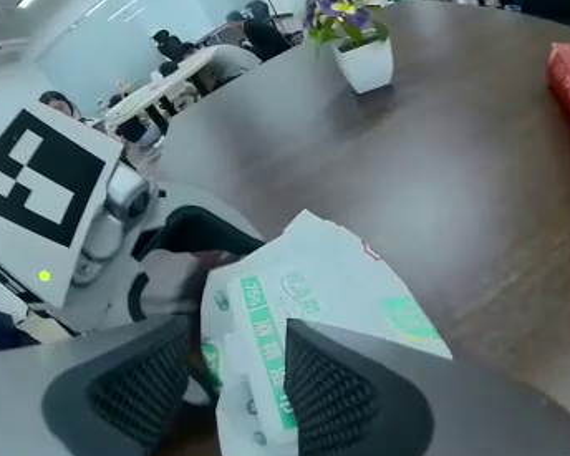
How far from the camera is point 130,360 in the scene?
65 mm

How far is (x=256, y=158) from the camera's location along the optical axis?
339 mm

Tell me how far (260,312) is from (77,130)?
0.482 feet

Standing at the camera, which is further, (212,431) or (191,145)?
(191,145)

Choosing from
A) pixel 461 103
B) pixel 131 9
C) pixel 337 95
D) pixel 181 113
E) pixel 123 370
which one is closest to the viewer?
pixel 123 370

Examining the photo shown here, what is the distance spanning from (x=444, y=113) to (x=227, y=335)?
1.007 ft

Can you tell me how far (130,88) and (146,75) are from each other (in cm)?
41.1

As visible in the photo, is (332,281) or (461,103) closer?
(332,281)

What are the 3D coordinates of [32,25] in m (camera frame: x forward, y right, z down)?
(2.230, -4.494, -3.668)

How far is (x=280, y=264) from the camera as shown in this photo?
0.173 metres

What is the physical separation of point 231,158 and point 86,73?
5.294 m

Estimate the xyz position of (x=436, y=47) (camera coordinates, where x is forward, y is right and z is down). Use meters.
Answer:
(0.340, 0.271, -0.292)

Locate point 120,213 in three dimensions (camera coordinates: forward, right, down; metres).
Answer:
(0.118, -0.089, -0.007)

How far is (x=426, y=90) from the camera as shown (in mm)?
284

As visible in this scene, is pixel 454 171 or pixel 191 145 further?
pixel 191 145

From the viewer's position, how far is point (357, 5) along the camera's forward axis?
230 millimetres

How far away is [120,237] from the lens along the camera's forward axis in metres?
0.122

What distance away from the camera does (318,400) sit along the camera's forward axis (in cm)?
9.2

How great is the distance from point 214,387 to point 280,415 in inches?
2.04

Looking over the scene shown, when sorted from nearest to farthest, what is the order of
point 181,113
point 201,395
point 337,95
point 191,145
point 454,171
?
1. point 201,395
2. point 454,171
3. point 337,95
4. point 191,145
5. point 181,113

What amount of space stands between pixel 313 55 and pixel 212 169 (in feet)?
1.315

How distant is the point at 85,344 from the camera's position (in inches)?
2.48

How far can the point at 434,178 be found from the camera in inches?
8.26
